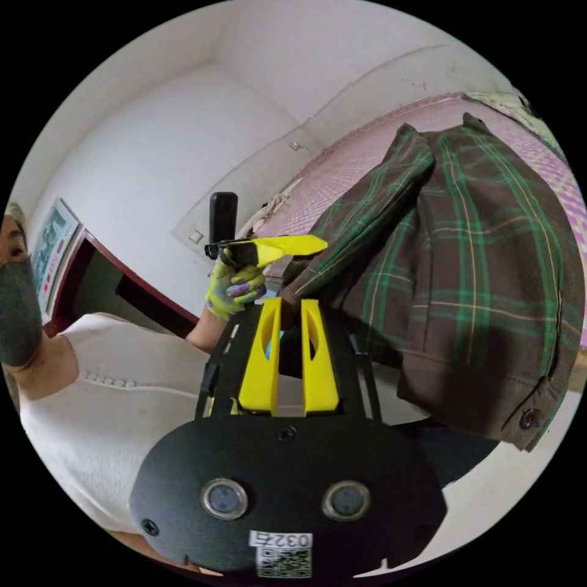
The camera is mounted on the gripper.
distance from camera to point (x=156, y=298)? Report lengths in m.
Approximately 1.207 m
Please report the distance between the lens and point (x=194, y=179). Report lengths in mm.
Approximately 1140 mm
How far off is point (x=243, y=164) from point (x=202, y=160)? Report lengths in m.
Approximately 0.387 m
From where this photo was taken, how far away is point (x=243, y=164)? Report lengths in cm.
Approximately 130.1 cm
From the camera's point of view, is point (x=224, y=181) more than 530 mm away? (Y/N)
Y
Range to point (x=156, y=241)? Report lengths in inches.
Approximately 44.1 in
